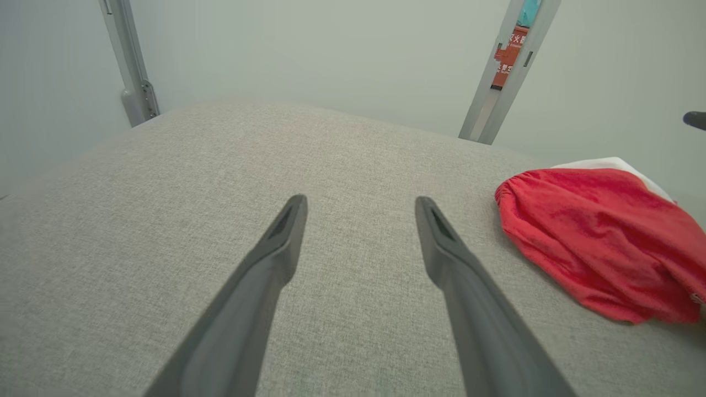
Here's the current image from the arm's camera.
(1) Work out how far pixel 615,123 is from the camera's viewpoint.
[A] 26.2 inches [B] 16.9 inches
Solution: A
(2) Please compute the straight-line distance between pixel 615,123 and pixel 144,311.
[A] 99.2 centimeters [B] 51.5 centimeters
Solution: A
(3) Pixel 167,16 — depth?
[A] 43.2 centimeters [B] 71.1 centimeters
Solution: B
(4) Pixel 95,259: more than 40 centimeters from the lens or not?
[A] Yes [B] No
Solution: B
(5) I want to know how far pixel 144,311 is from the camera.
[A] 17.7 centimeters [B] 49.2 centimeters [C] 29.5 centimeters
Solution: A
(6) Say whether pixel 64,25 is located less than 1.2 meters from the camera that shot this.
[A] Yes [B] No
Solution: A
